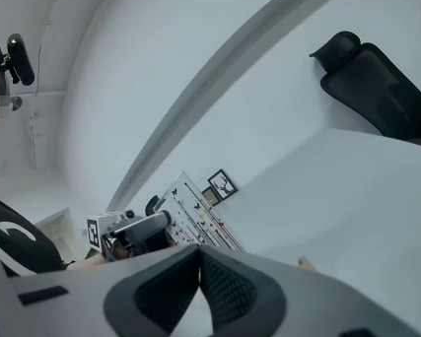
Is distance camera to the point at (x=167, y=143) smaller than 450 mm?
No.
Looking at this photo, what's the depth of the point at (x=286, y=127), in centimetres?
79.4
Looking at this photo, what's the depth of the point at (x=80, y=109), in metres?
1.217
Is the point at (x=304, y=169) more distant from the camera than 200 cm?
No.
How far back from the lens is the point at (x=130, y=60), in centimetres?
86.0
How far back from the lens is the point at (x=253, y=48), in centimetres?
71.8
